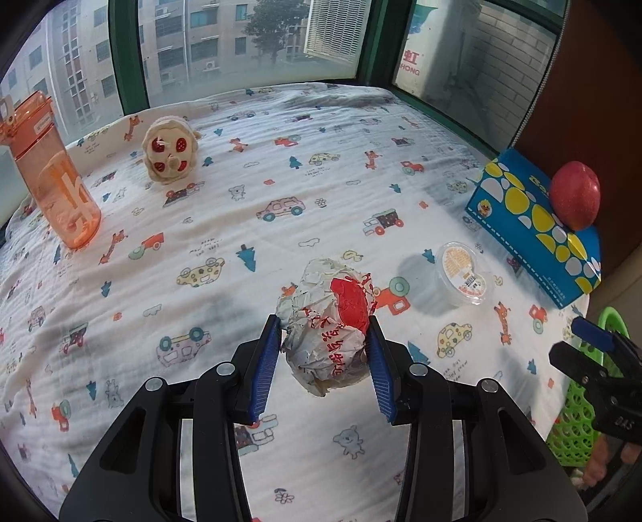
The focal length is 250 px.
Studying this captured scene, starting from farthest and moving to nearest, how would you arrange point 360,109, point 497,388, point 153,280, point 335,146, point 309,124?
1. point 360,109
2. point 309,124
3. point 335,146
4. point 153,280
5. point 497,388

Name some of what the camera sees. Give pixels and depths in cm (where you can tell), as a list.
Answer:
- orange drinking bottle (56, 177)
- white sheet (321, 169): 31.9 cm
- plush toy (171, 151): 23.7 cm

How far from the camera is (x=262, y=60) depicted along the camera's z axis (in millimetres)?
408

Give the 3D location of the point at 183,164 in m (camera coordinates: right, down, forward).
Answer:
(-0.181, -0.123, 0.268)

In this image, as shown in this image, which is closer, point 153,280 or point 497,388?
point 497,388

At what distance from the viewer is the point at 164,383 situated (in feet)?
0.21

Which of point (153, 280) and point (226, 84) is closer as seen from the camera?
point (153, 280)

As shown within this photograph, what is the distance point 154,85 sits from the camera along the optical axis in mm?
303

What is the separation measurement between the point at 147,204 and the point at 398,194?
0.33 metres

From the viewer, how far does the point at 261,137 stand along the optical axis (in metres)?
0.35

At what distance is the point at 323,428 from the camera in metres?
0.15

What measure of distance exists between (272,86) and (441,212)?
0.46 meters

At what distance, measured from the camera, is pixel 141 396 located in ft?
0.18

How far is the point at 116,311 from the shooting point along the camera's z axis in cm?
17.6

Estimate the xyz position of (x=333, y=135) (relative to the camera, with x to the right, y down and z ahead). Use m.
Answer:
(0.017, -0.207, 0.379)

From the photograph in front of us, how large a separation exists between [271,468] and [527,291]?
340 millimetres

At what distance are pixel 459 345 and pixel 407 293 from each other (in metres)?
0.07

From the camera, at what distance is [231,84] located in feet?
1.36
